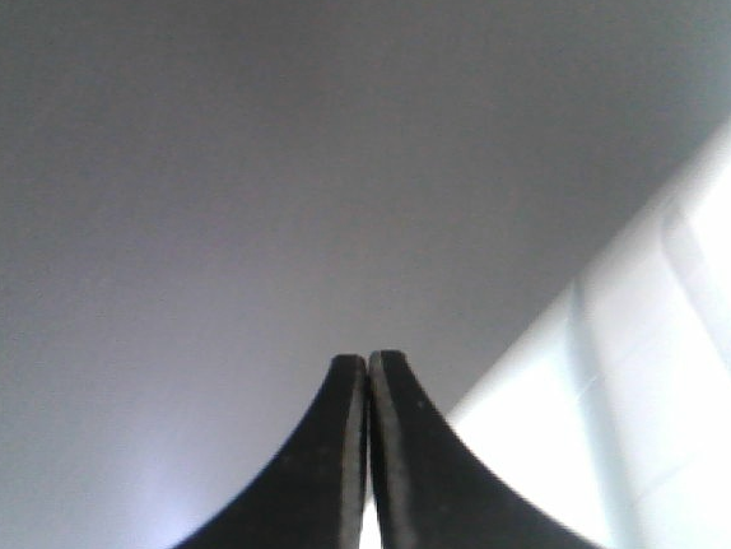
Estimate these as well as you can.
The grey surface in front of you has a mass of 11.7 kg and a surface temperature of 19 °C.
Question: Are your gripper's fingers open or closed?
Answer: Closed, or very nearly

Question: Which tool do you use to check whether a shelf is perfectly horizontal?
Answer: A spirit level

Question: What's the depth of the point at [483, 199] in this frame? Measure in cm.
Answer: 25.1 centimeters.

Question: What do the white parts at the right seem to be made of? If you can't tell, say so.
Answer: Can't tell, too blurry

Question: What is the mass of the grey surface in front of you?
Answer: 11.7 kg

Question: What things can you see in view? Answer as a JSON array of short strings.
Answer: ["dark gripper fingers", "plain grey surface", "bright white area with faint grey lines"]

